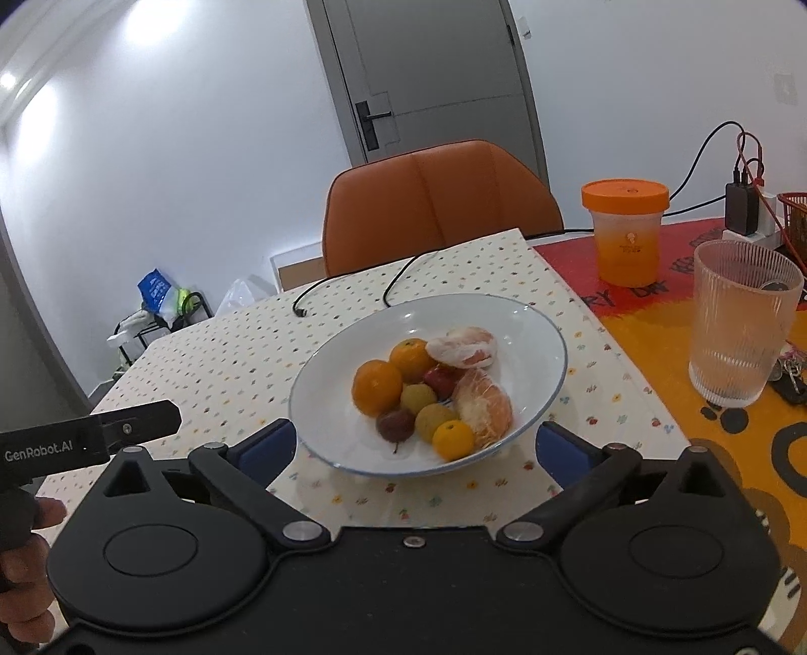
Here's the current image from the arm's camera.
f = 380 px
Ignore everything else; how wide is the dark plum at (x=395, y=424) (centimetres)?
2.7 centimetres

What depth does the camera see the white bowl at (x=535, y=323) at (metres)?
0.290 metres

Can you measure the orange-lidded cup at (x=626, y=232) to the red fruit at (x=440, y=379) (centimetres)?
25.3 centimetres

